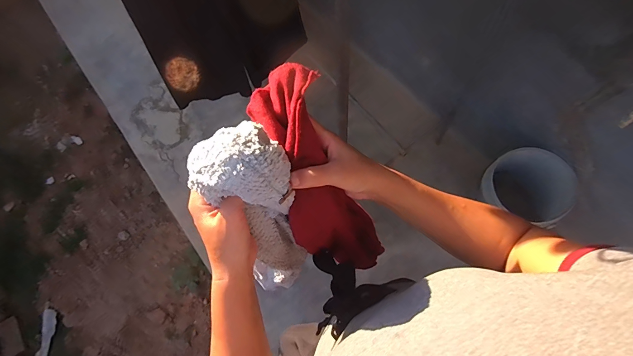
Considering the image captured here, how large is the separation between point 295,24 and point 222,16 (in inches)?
9.89

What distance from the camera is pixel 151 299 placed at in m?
2.088

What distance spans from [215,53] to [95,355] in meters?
2.097

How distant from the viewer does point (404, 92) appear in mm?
1854

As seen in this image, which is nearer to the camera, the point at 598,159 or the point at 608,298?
the point at 608,298

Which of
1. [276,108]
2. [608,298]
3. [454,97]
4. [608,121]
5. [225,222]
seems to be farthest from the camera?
[454,97]

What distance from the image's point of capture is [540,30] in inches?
41.75

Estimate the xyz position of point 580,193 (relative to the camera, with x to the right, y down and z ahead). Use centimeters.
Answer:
(101.7, 6.0, 125.1)

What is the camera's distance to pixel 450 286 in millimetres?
295

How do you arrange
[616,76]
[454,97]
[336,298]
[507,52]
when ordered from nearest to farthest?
1. [336,298]
2. [616,76]
3. [507,52]
4. [454,97]

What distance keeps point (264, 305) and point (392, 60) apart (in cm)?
139.5

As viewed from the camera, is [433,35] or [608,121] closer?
[608,121]

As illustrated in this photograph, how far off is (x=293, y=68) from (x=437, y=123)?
5.262ft

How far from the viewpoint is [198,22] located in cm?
99.7

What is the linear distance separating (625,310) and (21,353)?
2.933 m

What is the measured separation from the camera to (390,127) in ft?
6.727

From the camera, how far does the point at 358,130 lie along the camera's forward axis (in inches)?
62.57

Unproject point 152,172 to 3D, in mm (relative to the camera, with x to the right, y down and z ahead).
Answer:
(-869, -28, 1726)

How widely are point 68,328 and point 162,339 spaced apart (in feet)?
2.020

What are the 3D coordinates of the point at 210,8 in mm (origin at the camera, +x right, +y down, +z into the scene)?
(-321, -514, 988)

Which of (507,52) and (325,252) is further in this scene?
(507,52)

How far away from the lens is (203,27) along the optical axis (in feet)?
3.321

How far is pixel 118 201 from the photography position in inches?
96.96
